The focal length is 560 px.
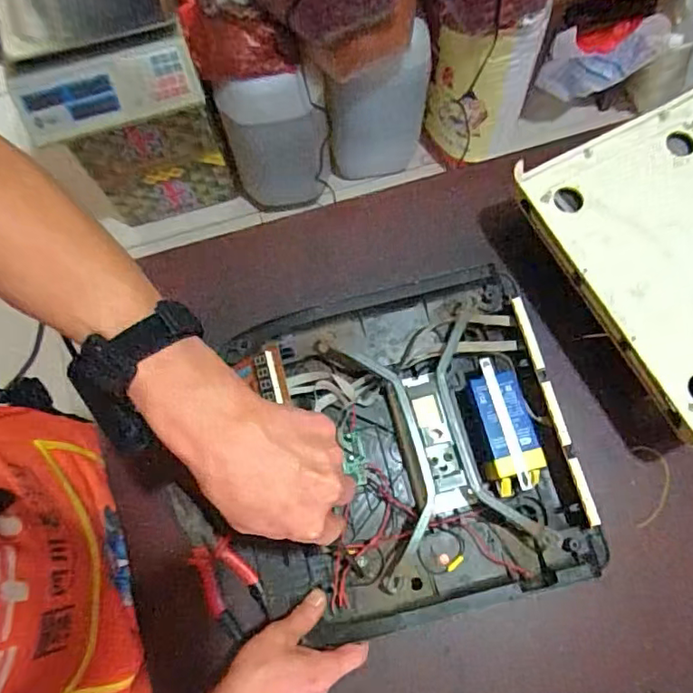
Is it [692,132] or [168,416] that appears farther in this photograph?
[692,132]

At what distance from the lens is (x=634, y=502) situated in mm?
568

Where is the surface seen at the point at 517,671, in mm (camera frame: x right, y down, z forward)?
(168, 320, 523)

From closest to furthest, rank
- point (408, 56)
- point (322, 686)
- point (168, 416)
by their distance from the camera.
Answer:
1. point (168, 416)
2. point (322, 686)
3. point (408, 56)

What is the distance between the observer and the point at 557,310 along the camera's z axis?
2.101 ft

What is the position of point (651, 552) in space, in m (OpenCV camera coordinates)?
(0.311, 0.210, 0.553)

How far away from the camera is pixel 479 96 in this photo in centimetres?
127.7

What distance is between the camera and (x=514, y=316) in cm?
59.7

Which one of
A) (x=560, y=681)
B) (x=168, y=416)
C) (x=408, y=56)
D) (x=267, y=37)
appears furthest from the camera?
(x=408, y=56)

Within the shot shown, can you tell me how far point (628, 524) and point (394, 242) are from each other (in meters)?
0.410

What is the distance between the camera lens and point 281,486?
337mm

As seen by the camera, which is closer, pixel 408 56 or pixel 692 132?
pixel 692 132

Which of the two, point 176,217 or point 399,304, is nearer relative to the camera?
point 399,304

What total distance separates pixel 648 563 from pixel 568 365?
0.221 meters

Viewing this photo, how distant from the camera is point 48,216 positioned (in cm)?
31.5

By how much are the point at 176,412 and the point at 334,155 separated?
113.7 cm

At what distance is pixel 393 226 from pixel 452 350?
0.208 m

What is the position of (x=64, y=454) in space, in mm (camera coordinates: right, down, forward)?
(-266, 102, 516)

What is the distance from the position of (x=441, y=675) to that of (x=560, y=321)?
0.400m

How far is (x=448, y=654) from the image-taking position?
52.6 centimetres

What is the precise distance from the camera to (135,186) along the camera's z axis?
52.08 inches

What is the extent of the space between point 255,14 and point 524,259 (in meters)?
0.725

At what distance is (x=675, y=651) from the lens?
53.0 centimetres
